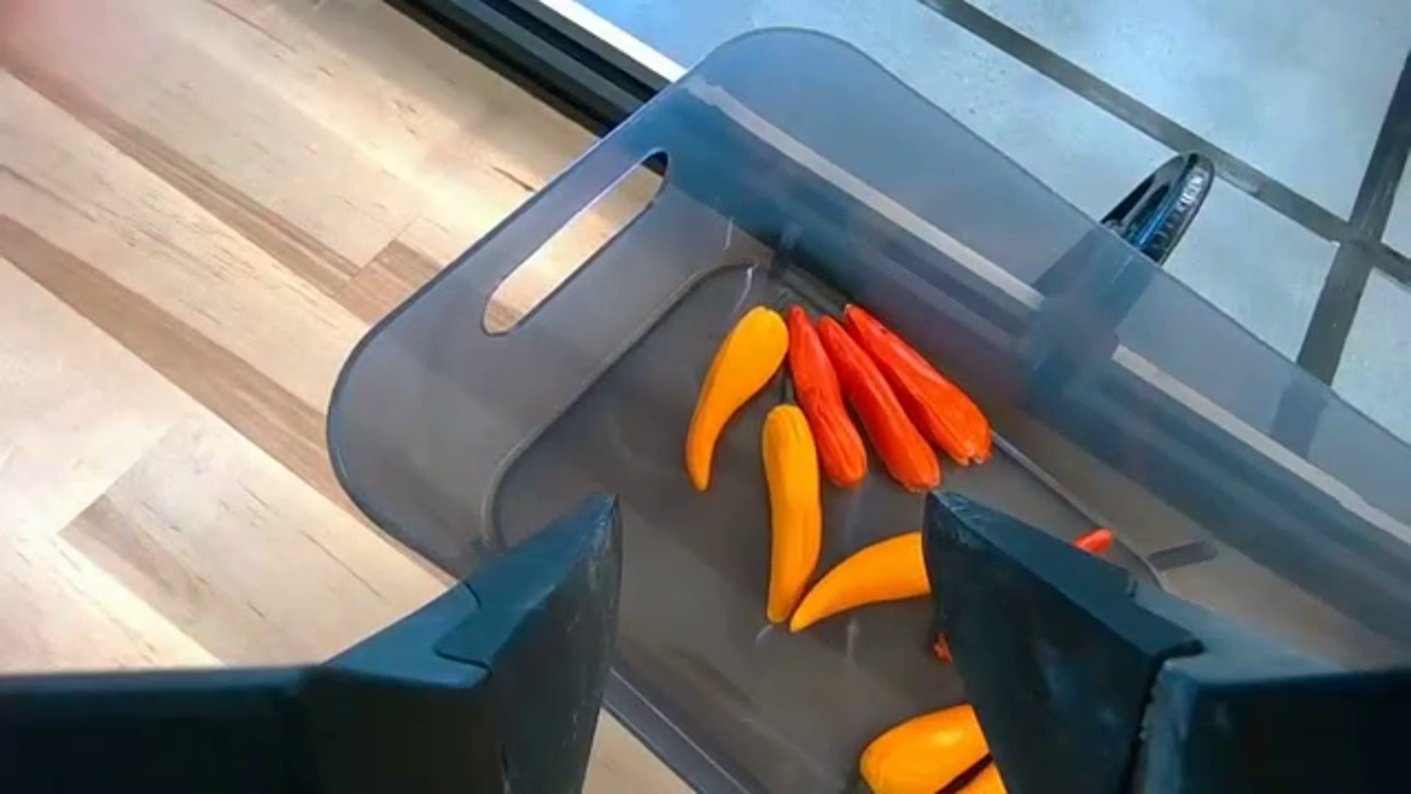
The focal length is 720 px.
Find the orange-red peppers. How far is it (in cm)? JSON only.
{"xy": [849, 442], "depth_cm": 19.8}
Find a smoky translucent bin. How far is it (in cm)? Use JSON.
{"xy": [572, 331], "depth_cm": 21.6}
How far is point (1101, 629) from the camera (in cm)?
6.5
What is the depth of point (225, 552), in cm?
18.2
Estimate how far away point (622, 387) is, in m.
0.211
